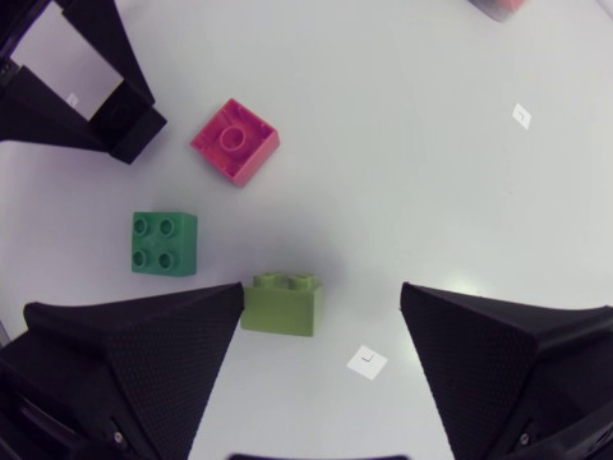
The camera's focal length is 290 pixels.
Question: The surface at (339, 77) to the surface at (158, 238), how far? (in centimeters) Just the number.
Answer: 13.5

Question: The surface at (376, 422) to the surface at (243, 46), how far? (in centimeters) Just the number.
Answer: 24.8

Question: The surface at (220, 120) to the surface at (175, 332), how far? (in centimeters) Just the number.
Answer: 10.6

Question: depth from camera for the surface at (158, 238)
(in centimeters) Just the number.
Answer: 13.3

